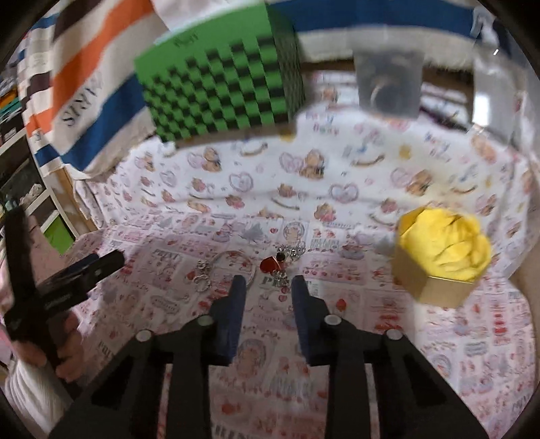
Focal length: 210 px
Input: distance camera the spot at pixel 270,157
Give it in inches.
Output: 9.1
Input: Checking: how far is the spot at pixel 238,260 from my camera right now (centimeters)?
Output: 24.8
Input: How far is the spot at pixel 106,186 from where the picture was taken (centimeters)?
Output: 38.6
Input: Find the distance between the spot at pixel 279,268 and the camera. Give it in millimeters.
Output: 228
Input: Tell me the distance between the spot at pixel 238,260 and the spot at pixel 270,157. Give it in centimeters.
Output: 12.9
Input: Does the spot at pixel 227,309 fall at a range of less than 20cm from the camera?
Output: yes
